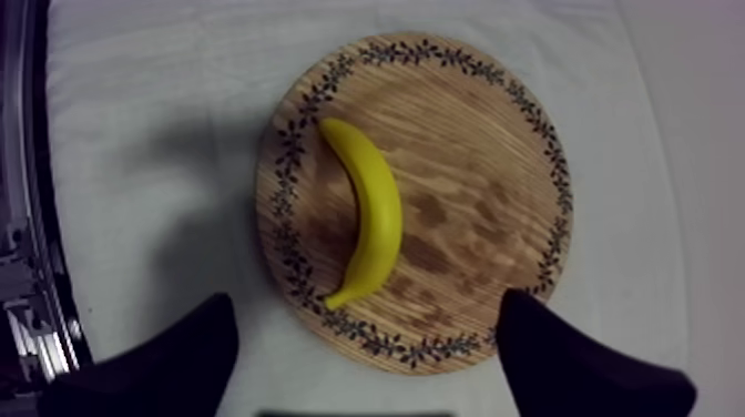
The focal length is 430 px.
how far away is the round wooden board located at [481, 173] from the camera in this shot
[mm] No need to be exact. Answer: 387 mm
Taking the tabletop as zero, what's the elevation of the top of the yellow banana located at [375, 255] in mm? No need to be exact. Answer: 34 mm
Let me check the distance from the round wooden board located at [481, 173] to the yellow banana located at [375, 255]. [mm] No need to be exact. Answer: 136 mm
